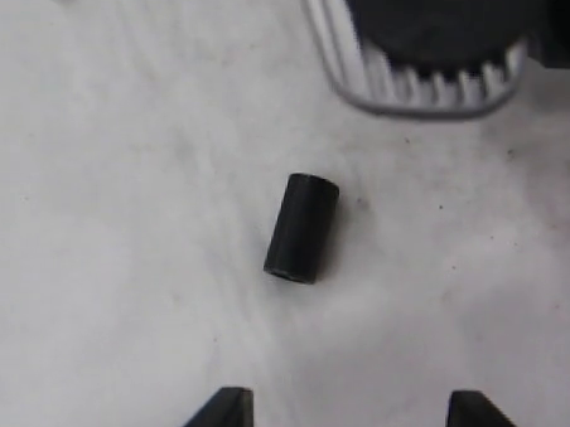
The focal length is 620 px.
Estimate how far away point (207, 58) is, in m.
0.219
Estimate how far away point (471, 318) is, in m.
0.211
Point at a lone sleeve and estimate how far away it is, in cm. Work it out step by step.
Location: (302, 226)
Edges: (289, 280), (315, 176)
Size in pixels = sqrt((315 - 289)^2 + (280 - 176)^2) = 107 px
Real size ≈ 3.5 cm
Depth = focal length * real size / size in pixels = 620 * 3.5 / 107 = 20.3 cm
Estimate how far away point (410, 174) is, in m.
0.216
